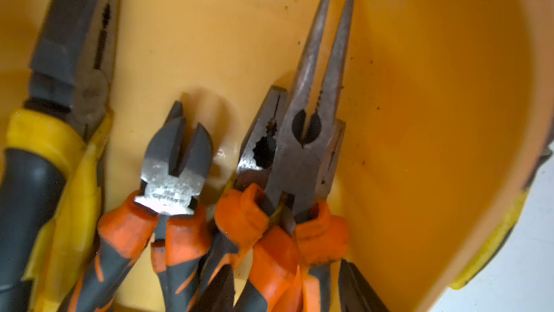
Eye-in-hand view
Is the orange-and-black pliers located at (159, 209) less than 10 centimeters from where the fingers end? Yep
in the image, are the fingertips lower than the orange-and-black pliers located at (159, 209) Yep
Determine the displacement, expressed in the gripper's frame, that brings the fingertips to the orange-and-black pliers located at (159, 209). 6.0 centimeters left, 2.1 centimeters up, 1.5 centimeters forward
